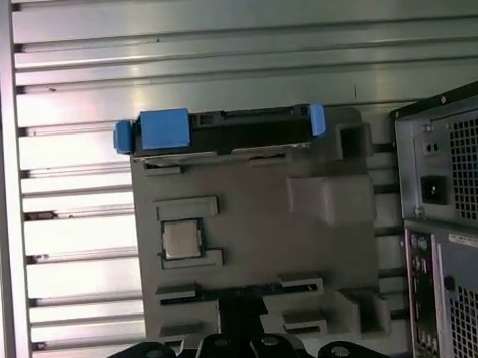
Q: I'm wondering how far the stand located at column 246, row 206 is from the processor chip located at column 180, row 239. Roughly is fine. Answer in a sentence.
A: From the processor chip located at column 180, row 239 to the stand located at column 246, row 206 it is 7 centimetres.
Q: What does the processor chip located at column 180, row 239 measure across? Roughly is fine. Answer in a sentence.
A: Width-wise, the processor chip located at column 180, row 239 comes in at 3 centimetres.
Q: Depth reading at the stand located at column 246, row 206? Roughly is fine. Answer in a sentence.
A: The distance from the camera to the stand located at column 246, row 206 is 37 centimetres.
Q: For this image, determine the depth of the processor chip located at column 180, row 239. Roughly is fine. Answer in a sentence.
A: Measured from the camera, the processor chip located at column 180, row 239 is 36 centimetres away.
